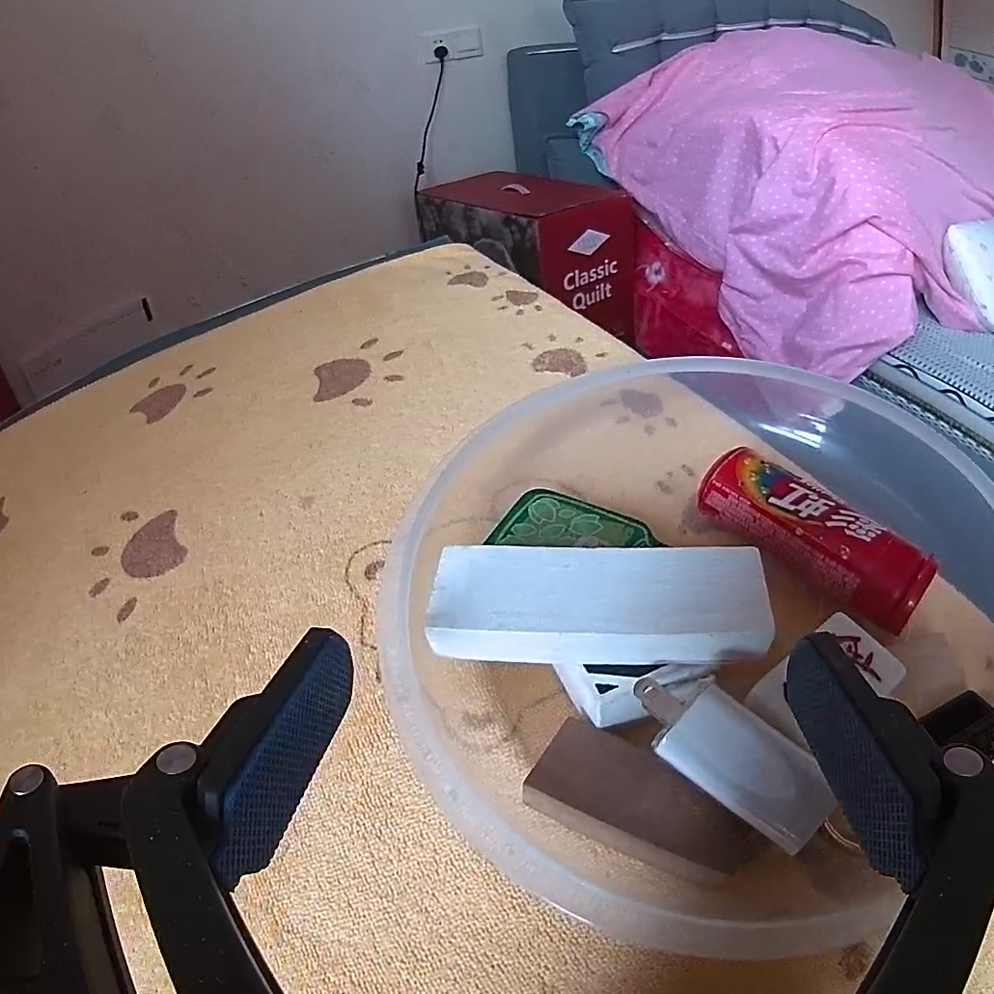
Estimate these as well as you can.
Query: What does the white block at (x=541, y=606) measure lengthwise?
Result: 9.0 centimetres
Query: Hey, how wide's the white block at (x=541, y=606)?
Result: 3.1 centimetres
